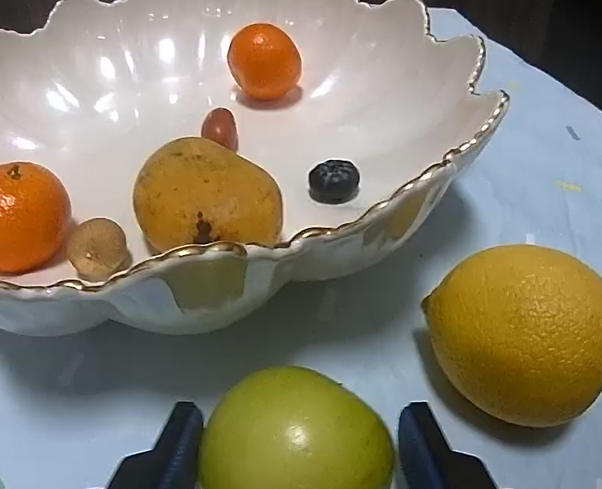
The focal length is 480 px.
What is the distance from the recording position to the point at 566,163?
0.789 ft

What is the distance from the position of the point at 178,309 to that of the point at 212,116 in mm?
142

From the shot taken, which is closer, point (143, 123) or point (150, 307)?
point (150, 307)

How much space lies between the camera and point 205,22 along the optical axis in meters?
0.291

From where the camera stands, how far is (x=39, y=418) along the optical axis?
0.136 metres

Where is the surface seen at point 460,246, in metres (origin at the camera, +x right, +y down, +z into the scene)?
(0.068, 0.000, 0.195)

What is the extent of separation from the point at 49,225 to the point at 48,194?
0.012m

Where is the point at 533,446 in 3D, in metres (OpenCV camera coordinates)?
(0.076, 0.064, 0.131)

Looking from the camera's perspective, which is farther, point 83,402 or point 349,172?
point 349,172

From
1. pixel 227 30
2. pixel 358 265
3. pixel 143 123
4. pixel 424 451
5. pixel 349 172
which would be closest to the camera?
pixel 424 451

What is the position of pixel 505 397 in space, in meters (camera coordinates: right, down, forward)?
(0.057, 0.041, 0.118)

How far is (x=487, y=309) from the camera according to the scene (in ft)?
0.398

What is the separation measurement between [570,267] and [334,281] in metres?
0.089

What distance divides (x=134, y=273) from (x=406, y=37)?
0.688 ft

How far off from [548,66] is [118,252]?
0.809m

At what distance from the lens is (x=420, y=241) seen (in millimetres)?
197

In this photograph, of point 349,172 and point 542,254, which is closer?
point 542,254

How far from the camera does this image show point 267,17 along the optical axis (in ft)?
0.943

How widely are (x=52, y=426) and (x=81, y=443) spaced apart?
1.3 centimetres

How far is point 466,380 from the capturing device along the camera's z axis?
0.417 ft

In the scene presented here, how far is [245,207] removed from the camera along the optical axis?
152 mm

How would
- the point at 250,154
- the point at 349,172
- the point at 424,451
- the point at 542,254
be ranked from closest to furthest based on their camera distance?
the point at 424,451
the point at 542,254
the point at 349,172
the point at 250,154

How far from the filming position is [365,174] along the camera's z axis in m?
0.214
